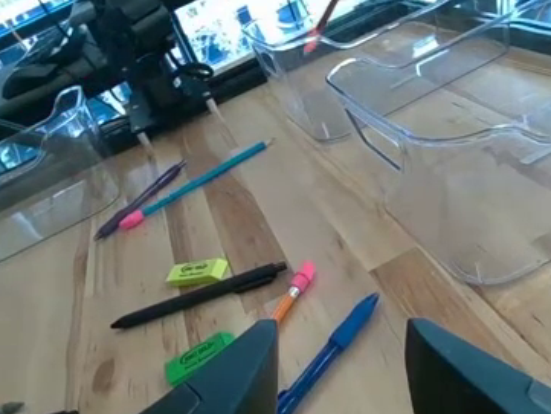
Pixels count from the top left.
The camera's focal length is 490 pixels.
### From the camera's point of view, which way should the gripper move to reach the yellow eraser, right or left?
Left.

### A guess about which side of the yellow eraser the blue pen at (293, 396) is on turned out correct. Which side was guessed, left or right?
Right.

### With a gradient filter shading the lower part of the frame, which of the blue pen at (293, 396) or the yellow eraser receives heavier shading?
The blue pen.

